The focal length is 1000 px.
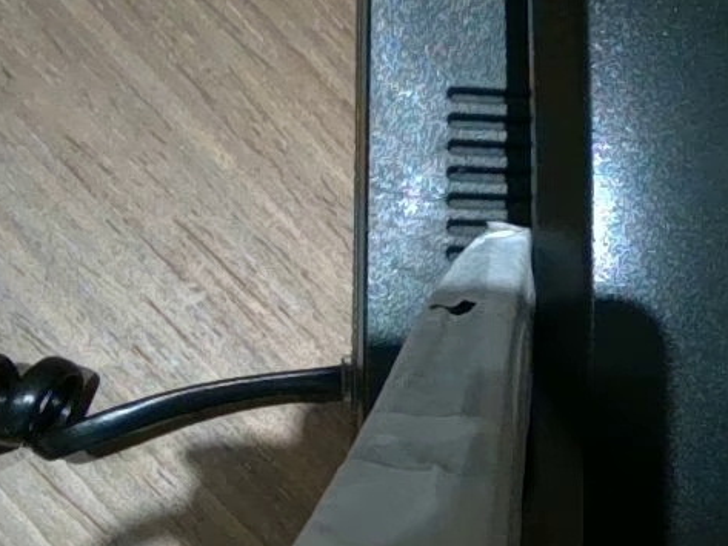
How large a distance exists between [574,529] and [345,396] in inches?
4.17

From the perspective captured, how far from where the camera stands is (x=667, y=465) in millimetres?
92

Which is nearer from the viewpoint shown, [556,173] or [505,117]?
[556,173]

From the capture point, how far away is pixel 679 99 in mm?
97

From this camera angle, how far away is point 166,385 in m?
0.201

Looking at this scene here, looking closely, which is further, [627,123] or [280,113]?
[280,113]

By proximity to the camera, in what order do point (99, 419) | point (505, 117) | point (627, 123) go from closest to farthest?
point (627, 123)
point (505, 117)
point (99, 419)

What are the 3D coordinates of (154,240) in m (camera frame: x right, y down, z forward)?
(-0.038, -0.006, 0.206)

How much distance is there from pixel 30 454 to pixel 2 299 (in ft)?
0.097

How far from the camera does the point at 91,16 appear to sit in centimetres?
21.4

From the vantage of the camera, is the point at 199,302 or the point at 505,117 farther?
the point at 199,302

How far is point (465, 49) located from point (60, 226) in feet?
0.330

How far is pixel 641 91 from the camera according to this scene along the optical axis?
0.097m

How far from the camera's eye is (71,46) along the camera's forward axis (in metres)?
0.213

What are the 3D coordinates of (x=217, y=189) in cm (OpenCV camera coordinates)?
(-2.7, -1.6, 20.8)

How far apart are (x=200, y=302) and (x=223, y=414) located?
2.2 cm

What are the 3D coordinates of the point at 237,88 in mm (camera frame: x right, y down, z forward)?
(-24, -37, 212)

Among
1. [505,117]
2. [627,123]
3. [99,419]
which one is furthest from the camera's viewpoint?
[99,419]

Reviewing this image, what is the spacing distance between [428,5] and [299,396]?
0.285ft

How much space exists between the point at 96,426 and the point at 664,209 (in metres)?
0.126

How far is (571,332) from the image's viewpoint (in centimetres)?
9.6

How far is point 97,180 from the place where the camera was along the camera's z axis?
0.208 metres

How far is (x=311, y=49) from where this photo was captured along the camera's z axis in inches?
8.43
